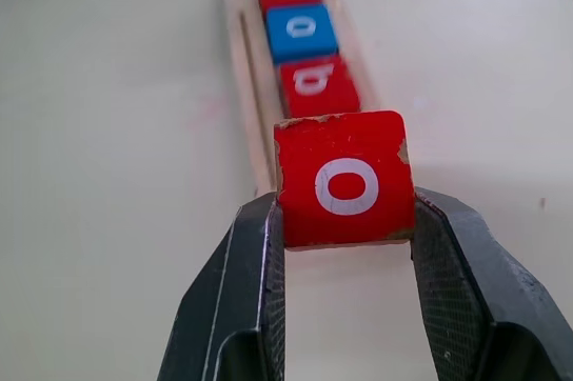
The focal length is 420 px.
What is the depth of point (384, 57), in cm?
21.1
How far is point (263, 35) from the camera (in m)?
0.213
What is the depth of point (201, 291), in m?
0.065
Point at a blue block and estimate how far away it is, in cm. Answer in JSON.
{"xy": [299, 31], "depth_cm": 20.2}
